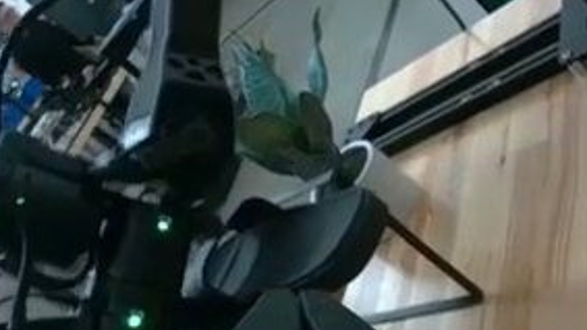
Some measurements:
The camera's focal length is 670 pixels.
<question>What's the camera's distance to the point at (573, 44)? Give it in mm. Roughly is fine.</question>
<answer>681 mm</answer>
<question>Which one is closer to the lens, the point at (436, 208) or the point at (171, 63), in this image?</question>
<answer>the point at (171, 63)</answer>
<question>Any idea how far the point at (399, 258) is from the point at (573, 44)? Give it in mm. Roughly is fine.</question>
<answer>271 mm</answer>
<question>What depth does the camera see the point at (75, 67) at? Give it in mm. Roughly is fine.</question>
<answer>4461 mm</answer>
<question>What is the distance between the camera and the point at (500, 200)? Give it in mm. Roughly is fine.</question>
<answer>654 mm</answer>
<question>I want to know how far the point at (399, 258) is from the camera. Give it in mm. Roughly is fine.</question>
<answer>719 mm</answer>
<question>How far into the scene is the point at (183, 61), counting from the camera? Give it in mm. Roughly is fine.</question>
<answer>403 mm</answer>
